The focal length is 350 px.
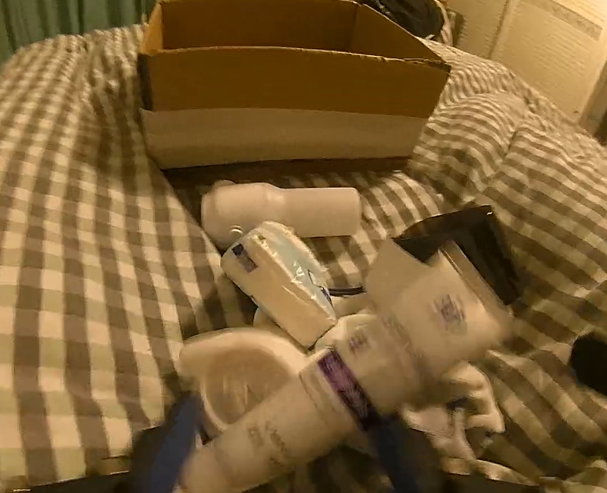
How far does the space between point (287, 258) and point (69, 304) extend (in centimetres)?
9.0

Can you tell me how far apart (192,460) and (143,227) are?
13.5cm

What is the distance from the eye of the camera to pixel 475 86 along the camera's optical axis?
408mm

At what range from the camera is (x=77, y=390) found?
0.290 feet

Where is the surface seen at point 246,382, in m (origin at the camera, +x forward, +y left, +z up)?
(0.107, 0.019, -0.044)

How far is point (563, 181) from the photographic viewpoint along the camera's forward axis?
19.7 centimetres

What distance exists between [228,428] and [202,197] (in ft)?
0.546

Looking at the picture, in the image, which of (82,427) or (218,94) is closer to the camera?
(82,427)

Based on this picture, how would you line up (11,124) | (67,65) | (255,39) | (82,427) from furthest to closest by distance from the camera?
1. (255,39)
2. (67,65)
3. (11,124)
4. (82,427)

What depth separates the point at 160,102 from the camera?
0.625ft

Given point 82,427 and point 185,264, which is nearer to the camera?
point 82,427

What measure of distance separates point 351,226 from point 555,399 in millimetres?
161

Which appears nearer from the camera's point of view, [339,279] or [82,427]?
[82,427]

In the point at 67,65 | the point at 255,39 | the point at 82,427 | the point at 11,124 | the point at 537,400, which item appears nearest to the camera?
the point at 82,427

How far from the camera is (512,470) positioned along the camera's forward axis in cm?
11.7

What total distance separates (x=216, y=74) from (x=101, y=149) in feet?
0.307

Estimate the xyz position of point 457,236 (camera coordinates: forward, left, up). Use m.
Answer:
(0.153, -0.072, 0.007)

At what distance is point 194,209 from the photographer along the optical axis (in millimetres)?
219

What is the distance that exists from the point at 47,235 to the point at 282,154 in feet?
0.558

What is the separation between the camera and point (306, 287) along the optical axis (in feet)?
0.455

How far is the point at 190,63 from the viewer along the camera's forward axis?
0.580ft

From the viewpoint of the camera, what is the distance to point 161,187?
0.209 m

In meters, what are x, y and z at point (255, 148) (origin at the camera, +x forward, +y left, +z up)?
(0.239, 0.033, 0.071)
